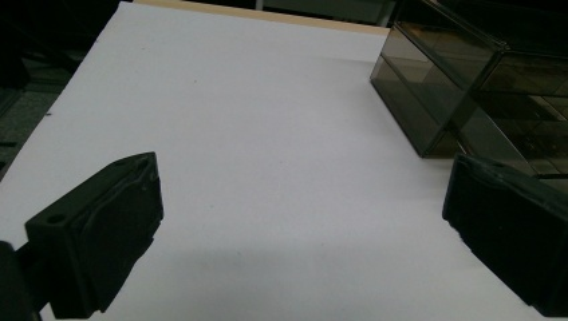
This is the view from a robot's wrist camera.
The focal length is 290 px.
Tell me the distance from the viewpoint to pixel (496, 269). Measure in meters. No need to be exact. 0.08 m
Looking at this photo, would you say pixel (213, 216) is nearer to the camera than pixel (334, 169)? yep
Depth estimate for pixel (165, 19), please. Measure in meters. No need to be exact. 0.36 m
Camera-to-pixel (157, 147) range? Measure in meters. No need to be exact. 0.21 m
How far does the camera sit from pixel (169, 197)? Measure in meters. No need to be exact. 0.19 m
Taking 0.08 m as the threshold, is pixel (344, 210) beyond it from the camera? yep
